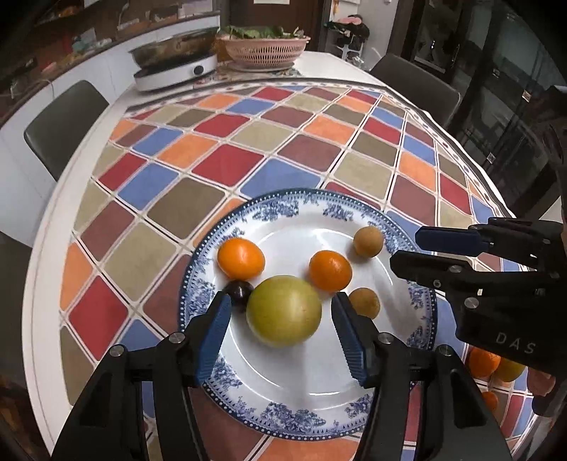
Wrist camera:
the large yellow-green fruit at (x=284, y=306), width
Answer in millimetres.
About 47 mm.

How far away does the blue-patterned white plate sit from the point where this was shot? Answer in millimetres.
About 130 mm.

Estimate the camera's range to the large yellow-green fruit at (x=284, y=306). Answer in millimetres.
About 123 mm.

